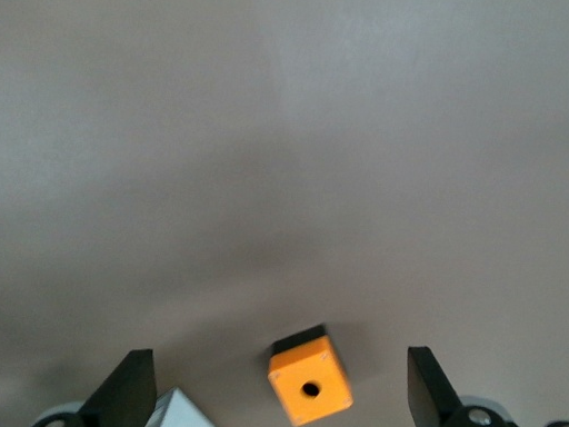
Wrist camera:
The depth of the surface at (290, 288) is 0.533 meters.
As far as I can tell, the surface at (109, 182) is 0.508 meters from the camera.
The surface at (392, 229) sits 0.508 meters from the camera.
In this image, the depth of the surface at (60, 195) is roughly 0.515 meters.
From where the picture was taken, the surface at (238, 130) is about 0.486 meters away.
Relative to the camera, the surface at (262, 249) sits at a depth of 0.521 meters.
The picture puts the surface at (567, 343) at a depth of 0.536 meters.
